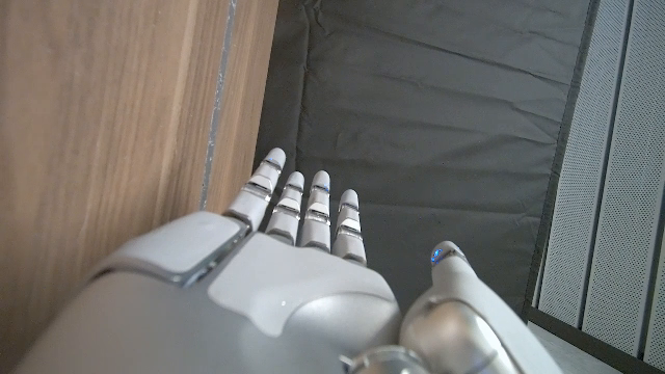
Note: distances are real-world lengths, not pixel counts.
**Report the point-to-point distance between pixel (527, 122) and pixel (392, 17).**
Close to 46.2 cm.

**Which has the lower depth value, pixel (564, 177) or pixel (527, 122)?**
Pixel (527, 122) is closer.

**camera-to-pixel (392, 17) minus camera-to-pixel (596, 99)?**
Close to -55.4 cm.

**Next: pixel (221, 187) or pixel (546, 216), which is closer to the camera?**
Pixel (221, 187) is the nearer one.

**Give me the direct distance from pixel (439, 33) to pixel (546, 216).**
Estimated: 59.0 cm.

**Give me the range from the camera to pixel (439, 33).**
Maybe 57.9 cm.

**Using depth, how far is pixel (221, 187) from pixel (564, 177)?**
approx 160.5 cm

